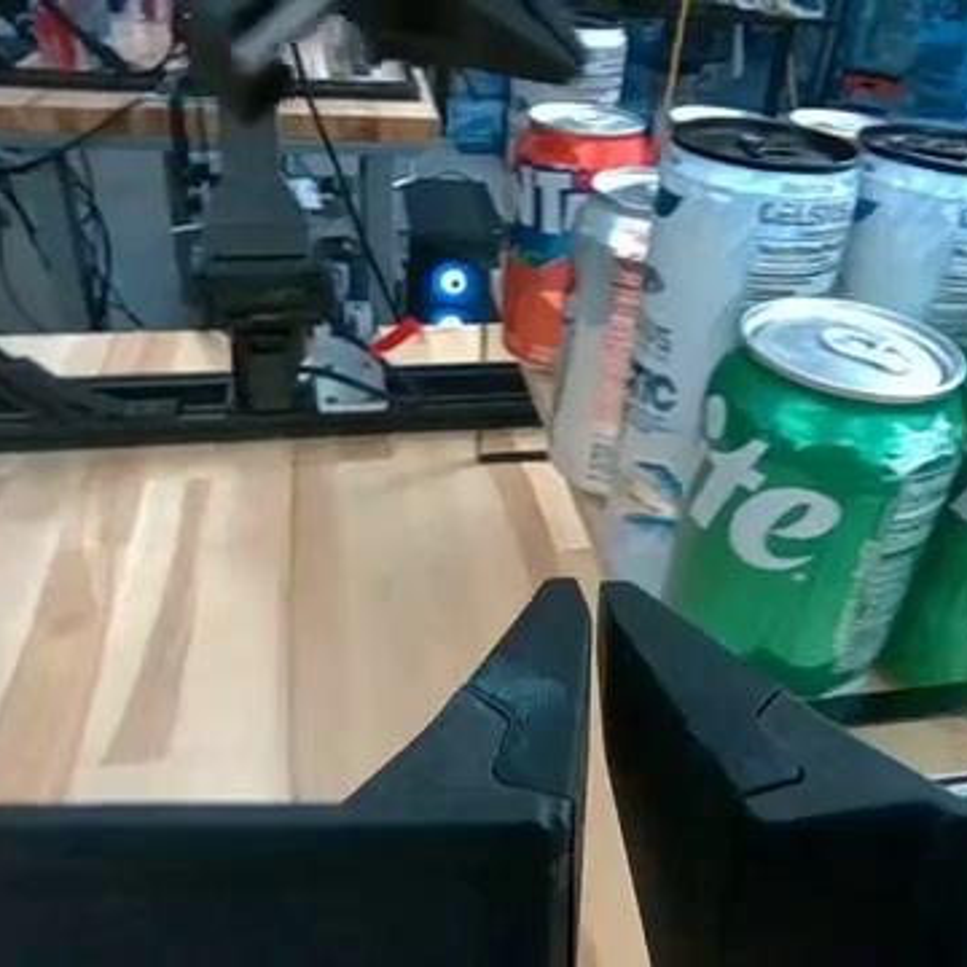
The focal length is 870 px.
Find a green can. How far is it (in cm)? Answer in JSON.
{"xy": [834, 420], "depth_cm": 19.6}
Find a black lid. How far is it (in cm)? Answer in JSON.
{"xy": [756, 143], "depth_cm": 24.1}
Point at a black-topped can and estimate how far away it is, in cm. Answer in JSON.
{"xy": [952, 183], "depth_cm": 23.5}
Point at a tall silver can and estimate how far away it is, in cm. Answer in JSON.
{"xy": [613, 224], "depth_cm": 30.2}
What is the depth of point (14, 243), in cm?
179.2
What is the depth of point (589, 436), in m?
0.343
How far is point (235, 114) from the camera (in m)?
0.299
